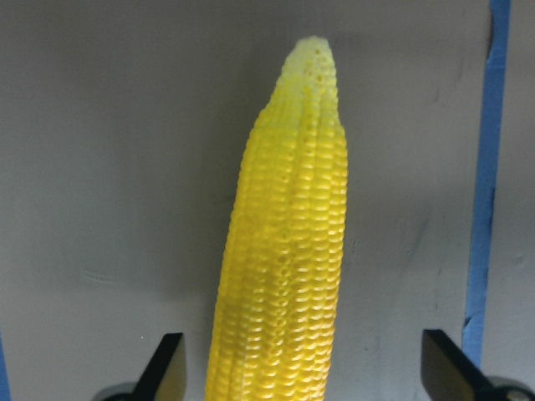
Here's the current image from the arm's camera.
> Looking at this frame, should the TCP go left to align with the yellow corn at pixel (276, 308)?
yes
